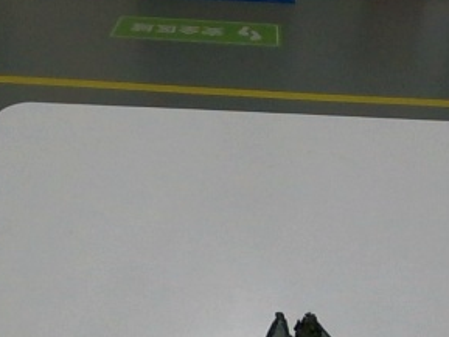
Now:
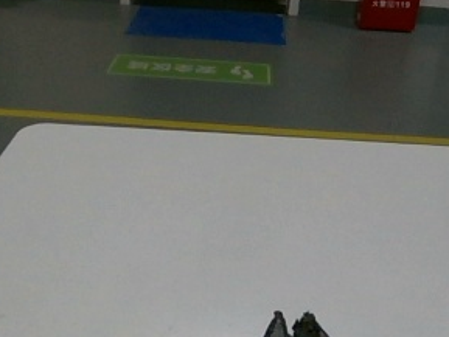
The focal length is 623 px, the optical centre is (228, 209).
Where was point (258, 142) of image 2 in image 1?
[258, 119]
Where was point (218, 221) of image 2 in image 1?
[212, 211]
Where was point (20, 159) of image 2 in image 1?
[3, 142]
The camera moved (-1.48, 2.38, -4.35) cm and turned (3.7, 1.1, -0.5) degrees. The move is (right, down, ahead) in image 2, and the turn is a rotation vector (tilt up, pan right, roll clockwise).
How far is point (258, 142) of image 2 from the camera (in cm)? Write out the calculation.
Same point in image 1: (258, 119)
Lens distortion: small
Without the rotation = (258, 119) rotated by (-3.7, -1.1, 0.5) degrees = (246, 160)
Parallax in y = 160 - 142 = 18 px
Pixels from centre = 160 - 209 = -49 px
Depth = (focal length * move down - pixels from centre * move ahead) / parallax = (623 * 2.38 - (-49) * (-4.35)) / 18 = (1482.74 - 213.15) / 18 = 1269.59 / 18 = 70.5 cm
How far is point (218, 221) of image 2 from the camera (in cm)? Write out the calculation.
Same point in image 1: (212, 211)
Lens distortion: small
Without the rotation = (212, 211) rotated by (-3.7, -1.1, 0.5) degrees = (200, 251)
Parallax in y = 251 - 221 = 30 px
Pixels from centre = 251 - 209 = 42 px
Depth = (focal length * move down - pixels from centre * move ahead) / parallax = (623 * 2.38 - 42 * (-4.35)) / 30 = (1482.74 - (-182.7)) / 30 = 1665.44 / 30 = 55.5 cm
